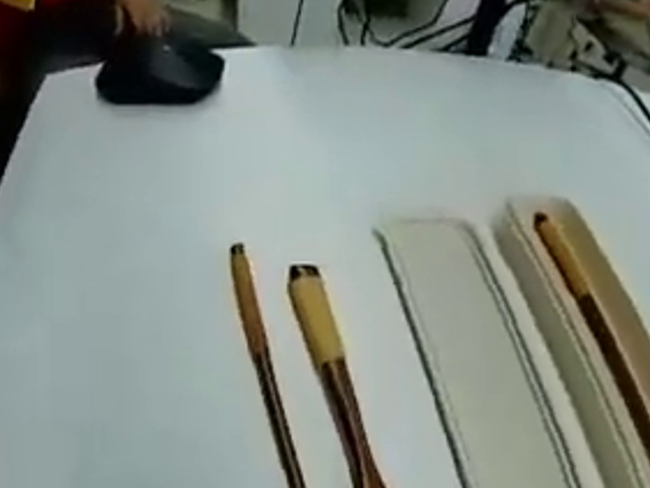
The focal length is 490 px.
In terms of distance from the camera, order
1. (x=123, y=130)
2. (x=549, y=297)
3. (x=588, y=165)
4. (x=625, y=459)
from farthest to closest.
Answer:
1. (x=588, y=165)
2. (x=123, y=130)
3. (x=549, y=297)
4. (x=625, y=459)

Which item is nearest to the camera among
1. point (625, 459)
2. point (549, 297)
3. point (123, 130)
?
point (625, 459)

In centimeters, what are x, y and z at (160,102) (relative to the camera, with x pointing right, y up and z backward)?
(-11.9, 10.7, -33.7)

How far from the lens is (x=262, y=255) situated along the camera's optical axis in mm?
250

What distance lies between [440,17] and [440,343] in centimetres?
211.2

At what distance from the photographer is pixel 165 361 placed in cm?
20.5

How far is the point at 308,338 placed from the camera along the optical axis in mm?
216

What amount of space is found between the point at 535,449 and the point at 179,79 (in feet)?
1.06

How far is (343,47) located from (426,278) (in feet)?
0.88

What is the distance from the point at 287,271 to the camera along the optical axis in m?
0.24

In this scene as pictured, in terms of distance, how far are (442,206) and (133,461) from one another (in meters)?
0.22

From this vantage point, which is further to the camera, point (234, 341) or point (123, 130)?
point (123, 130)

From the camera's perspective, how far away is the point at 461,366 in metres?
0.22

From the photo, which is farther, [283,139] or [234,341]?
[283,139]

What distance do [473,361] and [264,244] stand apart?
121 millimetres

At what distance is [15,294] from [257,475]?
15.8 centimetres

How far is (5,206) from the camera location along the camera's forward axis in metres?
0.26

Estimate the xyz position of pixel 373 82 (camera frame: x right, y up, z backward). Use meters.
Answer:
(0.038, 0.134, -0.386)

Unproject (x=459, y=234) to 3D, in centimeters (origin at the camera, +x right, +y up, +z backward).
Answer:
(7.7, 0.7, -27.6)

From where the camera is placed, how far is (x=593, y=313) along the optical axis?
242mm

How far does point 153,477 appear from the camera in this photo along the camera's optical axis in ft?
0.56

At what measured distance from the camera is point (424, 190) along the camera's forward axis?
300 mm
